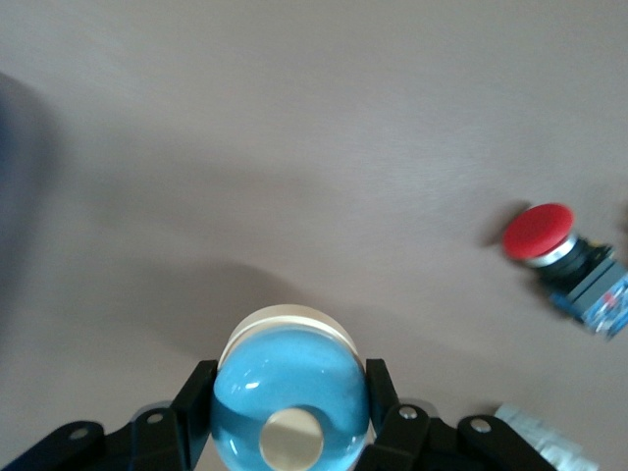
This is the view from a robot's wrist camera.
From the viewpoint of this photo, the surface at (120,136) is 208 mm away.
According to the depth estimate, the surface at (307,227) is 222 mm from the camera.
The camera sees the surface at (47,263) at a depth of 218 mm.
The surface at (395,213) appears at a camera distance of 223 mm.
